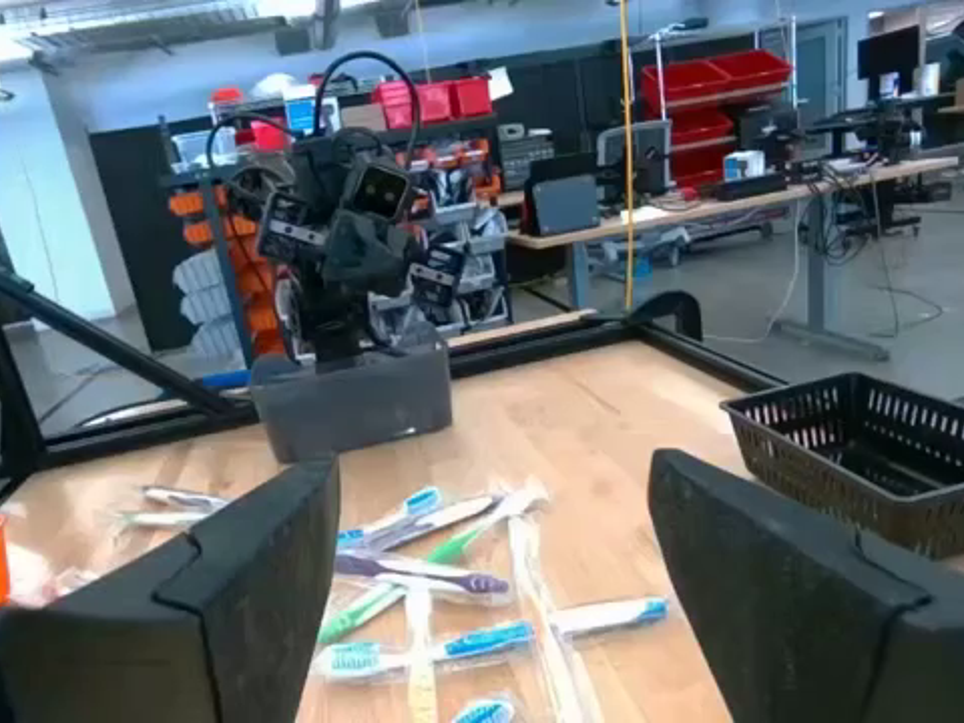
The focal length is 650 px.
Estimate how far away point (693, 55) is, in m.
5.059
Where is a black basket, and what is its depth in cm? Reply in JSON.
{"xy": [890, 458], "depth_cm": 43.2}
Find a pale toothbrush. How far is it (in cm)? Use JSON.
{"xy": [625, 613], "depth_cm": 34.2}
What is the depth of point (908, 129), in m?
2.562
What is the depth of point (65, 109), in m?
4.778
